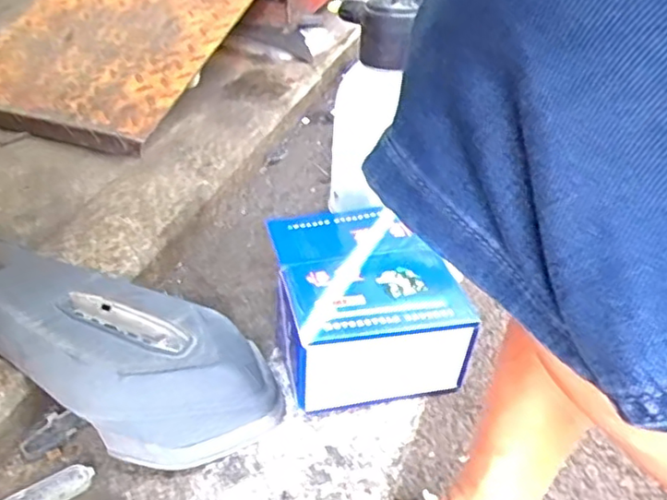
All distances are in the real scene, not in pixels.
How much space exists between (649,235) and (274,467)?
426mm

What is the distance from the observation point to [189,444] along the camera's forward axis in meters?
0.51

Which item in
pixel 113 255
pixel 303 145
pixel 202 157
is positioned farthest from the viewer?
pixel 303 145

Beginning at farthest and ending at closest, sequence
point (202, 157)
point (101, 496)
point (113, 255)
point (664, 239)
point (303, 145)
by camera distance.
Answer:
point (303, 145), point (202, 157), point (113, 255), point (101, 496), point (664, 239)

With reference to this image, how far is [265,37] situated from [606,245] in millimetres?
1039

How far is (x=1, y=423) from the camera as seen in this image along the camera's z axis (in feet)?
1.66

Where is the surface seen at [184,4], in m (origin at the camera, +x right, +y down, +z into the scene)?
(-0.237, -0.392, 1.004)

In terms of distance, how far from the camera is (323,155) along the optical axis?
0.95 meters

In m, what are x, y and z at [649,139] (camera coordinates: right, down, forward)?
(0.077, -0.027, 0.162)

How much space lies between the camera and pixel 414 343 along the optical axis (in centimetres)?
54.4

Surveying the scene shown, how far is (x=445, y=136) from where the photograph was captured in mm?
200

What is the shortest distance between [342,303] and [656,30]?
15.95 inches

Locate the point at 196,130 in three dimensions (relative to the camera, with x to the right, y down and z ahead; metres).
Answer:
(-0.195, -0.170, 0.899)

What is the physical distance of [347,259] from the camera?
0.59m

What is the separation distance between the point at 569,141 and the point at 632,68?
0.02 m

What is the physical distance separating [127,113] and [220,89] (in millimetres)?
229

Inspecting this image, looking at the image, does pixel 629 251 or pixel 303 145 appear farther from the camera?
pixel 303 145

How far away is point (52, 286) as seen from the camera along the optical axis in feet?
1.95

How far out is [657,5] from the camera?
0.16 metres

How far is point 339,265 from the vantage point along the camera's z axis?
1.911 feet

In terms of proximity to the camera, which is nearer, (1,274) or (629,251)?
(629,251)

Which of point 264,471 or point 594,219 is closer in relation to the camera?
point 594,219

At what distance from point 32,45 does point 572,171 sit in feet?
3.31
